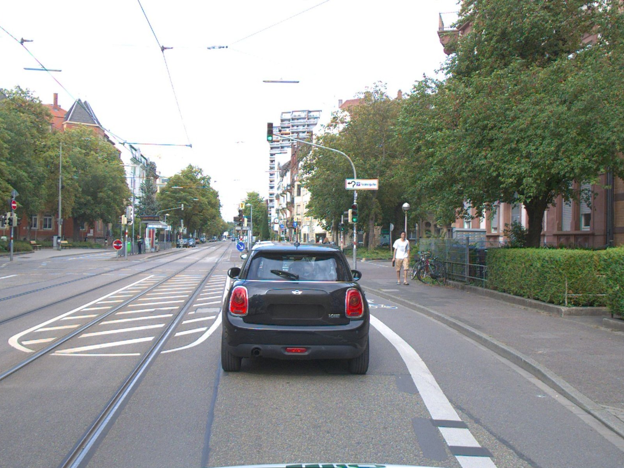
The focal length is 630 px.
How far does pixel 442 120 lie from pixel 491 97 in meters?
1.63

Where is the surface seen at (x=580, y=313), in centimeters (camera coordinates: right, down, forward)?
(517, 146, 1222)

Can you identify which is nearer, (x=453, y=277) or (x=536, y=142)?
(x=536, y=142)

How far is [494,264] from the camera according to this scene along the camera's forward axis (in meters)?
16.2

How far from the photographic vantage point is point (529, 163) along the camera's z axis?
44.0ft

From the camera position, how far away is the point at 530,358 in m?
8.06

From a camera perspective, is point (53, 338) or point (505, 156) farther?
point (505, 156)

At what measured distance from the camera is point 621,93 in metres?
12.9

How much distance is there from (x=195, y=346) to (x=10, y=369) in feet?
8.09

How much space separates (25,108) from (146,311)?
62.4m

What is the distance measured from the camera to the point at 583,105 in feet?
41.6

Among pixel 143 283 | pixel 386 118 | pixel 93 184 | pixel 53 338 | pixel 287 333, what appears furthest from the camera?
pixel 93 184

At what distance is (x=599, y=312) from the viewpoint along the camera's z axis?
40.2ft

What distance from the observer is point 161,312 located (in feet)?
43.6

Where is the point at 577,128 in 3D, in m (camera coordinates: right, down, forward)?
(5.36, -2.02, 12.78)

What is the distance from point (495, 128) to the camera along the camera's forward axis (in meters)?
14.4

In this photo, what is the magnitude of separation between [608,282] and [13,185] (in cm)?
5445

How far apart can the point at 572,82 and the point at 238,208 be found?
3103 cm

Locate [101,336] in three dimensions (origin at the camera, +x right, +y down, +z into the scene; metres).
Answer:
(-3.34, 1.56, 9.98)

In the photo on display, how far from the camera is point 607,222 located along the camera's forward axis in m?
19.7

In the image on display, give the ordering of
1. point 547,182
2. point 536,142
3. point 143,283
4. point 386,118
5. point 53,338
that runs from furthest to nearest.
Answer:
point 386,118 > point 143,283 > point 547,182 > point 536,142 > point 53,338

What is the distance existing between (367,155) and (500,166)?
3686 centimetres
